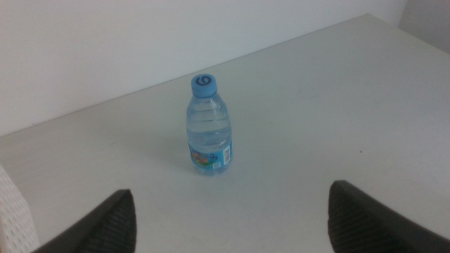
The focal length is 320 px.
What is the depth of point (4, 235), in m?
0.307
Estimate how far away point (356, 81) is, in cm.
64.3
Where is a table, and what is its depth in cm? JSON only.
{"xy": [337, 98], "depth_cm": 60.9}
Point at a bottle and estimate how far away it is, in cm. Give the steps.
Pixel: (209, 126)
Edges: (186, 127), (229, 122)
Span in the image = sqrt((229 - 186)^2 + (127 - 122)^2) = 43 px
Real span: about 5.9 cm
Depth = focal length * real span / span in the image = 320 * 5.9 / 43 = 43.9 cm
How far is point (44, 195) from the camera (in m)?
0.485
